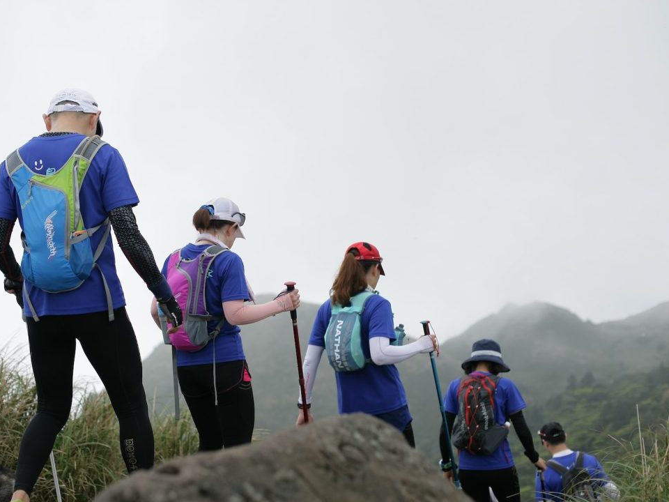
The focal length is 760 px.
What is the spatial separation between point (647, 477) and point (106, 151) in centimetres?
358

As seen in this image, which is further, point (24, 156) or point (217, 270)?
point (217, 270)

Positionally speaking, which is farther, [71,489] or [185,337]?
[71,489]

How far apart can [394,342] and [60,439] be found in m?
3.62

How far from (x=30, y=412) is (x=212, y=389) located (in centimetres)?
306

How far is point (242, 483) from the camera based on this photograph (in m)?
1.95

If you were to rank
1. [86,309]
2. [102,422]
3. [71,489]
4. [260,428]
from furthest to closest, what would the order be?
[260,428] > [102,422] > [71,489] > [86,309]

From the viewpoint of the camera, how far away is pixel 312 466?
2165 mm

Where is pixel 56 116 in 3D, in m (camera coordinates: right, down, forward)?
(-1.58, -0.76, 4.25)

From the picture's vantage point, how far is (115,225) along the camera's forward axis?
4.02 meters

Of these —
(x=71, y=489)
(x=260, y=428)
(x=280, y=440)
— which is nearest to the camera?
(x=280, y=440)

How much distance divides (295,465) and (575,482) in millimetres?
5664

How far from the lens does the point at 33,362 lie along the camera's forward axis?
162 inches

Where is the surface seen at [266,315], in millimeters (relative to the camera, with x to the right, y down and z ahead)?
(-461, 437, 5126)

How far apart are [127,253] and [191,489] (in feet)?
7.81

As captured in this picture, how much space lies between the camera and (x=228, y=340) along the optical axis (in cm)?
513

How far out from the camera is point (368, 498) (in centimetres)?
221

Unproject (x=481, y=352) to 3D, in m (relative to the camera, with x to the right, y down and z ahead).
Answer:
(1.32, 0.91, 6.87)

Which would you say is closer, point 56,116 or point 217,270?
point 56,116

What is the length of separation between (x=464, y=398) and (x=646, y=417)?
1552 mm

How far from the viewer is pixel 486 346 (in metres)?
6.93

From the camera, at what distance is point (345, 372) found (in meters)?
5.79

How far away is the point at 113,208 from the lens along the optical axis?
401 centimetres
